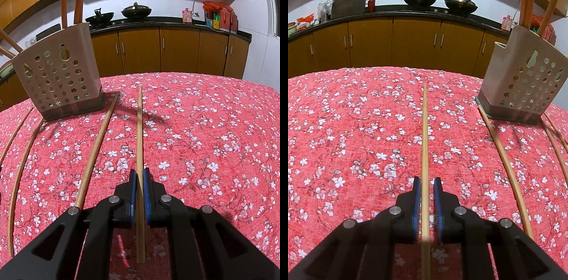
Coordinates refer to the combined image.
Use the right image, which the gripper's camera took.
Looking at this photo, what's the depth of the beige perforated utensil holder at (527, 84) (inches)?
6.4 inches
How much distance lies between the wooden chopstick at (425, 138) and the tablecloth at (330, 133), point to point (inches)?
4.5 inches
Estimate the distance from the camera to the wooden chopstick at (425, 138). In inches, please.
6.5 inches
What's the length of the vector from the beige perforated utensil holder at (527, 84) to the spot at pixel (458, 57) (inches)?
47.5 inches
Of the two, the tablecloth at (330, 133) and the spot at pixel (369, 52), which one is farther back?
the spot at pixel (369, 52)
